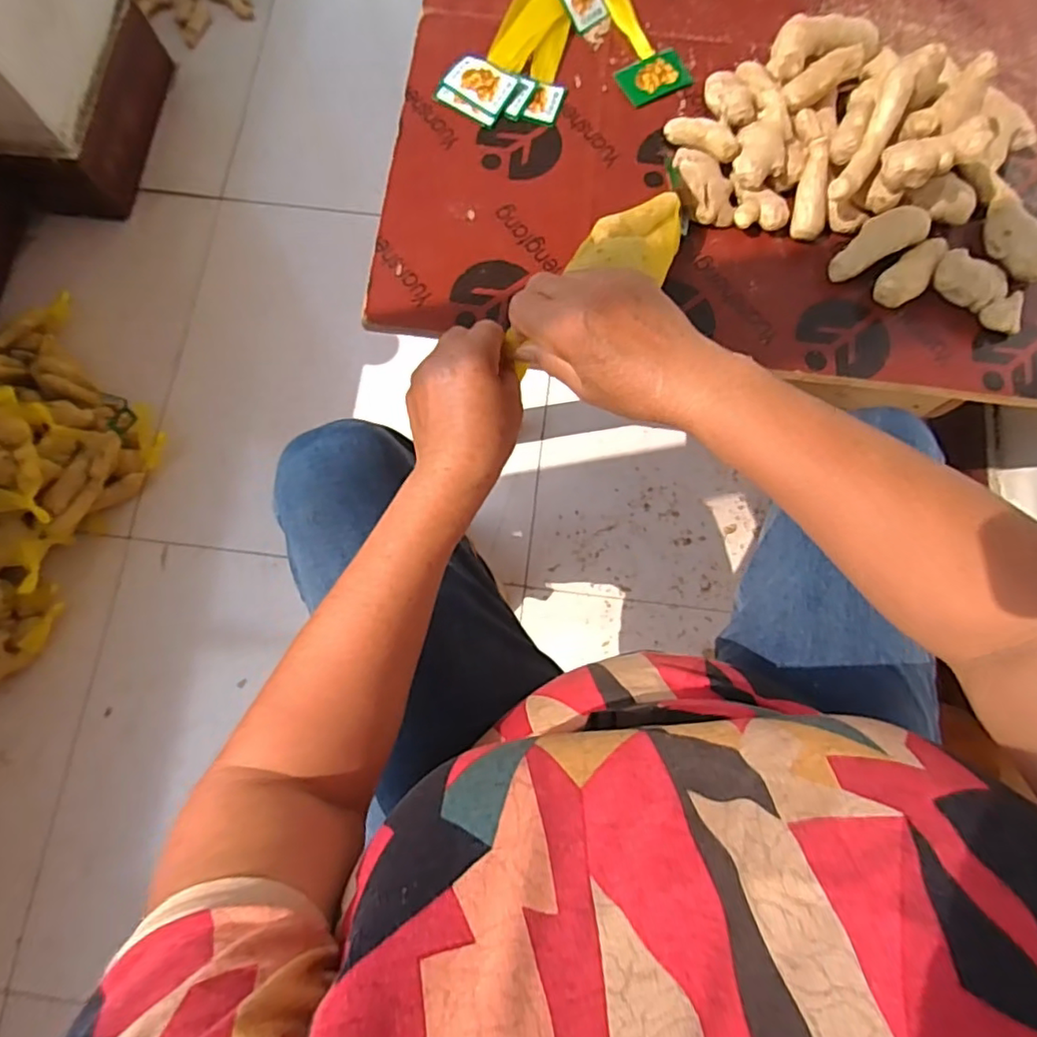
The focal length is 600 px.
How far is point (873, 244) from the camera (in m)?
0.456
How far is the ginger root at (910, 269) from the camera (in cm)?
46.9
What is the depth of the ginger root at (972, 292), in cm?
45.8
